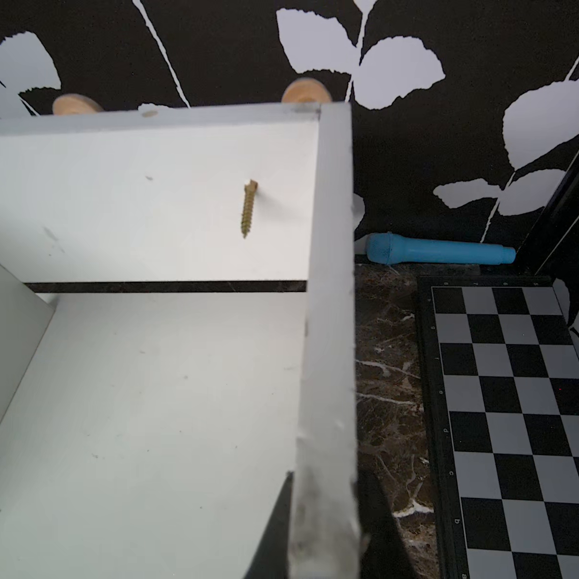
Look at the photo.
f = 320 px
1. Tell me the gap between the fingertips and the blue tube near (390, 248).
approx. 42.8 cm
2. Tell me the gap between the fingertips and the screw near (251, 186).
approx. 10.6 cm
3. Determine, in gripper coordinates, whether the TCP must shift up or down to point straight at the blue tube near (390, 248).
down
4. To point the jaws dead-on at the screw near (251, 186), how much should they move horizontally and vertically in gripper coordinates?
3.6 cm to the left / 6.6 cm up
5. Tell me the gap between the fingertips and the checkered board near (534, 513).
approx. 32.7 cm
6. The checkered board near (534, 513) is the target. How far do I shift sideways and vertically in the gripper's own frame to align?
19.6 cm to the right / 22.6 cm down
